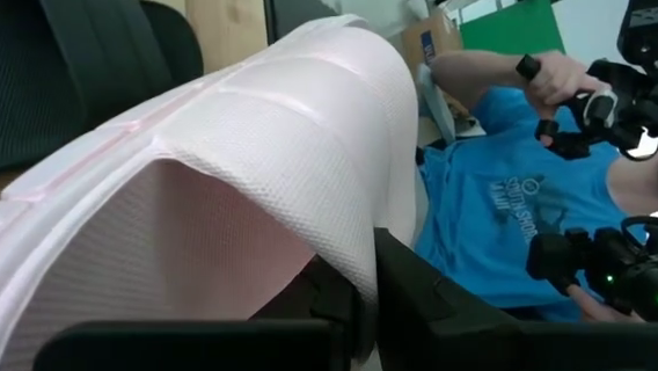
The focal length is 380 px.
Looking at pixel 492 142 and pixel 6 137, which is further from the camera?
pixel 492 142

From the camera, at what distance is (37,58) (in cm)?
19.3

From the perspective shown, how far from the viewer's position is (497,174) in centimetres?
75.6

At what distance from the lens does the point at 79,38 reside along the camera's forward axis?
0.181 metres

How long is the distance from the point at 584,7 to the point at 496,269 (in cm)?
310.9

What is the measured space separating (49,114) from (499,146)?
30.06 inches

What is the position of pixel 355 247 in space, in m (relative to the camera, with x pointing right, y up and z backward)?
(0.006, -0.014, -0.082)

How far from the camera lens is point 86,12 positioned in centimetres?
18.9

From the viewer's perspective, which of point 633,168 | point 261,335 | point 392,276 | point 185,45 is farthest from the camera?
point 633,168

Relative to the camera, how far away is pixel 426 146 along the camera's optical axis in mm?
915

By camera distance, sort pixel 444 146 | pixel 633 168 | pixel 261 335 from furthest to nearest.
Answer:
pixel 444 146
pixel 633 168
pixel 261 335

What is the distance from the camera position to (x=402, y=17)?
11.753 feet

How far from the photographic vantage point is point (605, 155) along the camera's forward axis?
2.391 ft

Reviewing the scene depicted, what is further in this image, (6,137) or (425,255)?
(425,255)

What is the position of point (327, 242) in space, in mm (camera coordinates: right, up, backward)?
(0, -12, -76)

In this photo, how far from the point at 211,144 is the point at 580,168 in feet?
2.731

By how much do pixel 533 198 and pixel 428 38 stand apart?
278.9 cm

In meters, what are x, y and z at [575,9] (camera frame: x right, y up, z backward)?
(1.940, 1.383, -2.894)

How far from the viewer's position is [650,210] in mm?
697

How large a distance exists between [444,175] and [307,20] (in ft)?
5.475

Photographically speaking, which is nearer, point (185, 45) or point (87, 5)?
point (87, 5)

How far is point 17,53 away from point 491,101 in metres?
0.746

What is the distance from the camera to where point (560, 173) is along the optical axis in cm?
72.9
